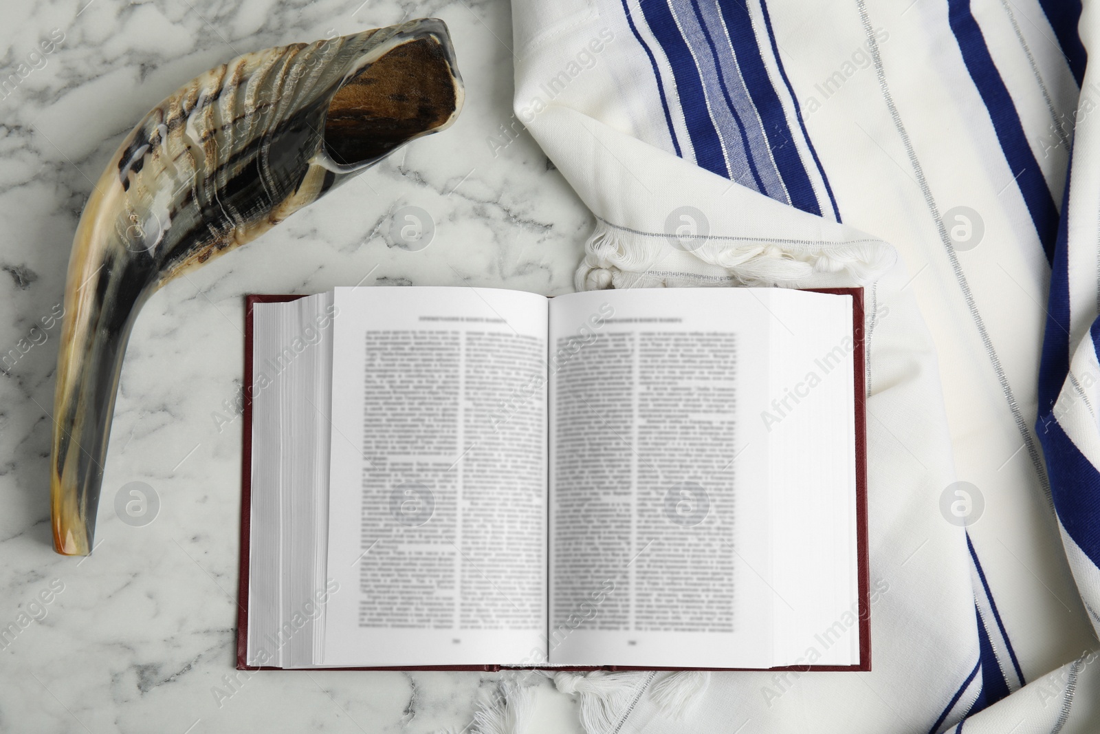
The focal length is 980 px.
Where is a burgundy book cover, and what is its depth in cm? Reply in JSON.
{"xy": [496, 667], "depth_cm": 45.6}
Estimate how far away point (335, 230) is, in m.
0.479
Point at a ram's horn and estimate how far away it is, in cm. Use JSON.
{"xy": [223, 203], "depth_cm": 44.4}
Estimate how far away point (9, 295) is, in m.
0.471
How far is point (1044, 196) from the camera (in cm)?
48.4
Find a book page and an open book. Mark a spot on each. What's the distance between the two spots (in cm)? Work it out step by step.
Book page: pixel (437, 479), depth ≈ 44.0 cm
Open book: pixel (555, 481), depth ≈ 45.1 cm
Offset in the image plane ≈ 5.3 cm
Depth offset = 45.1 - 44.0 = 1.1 cm
Total distance = √(offset in the image plane² + depth offset²) = √(5.3² + 1.1²) = 5.4 cm
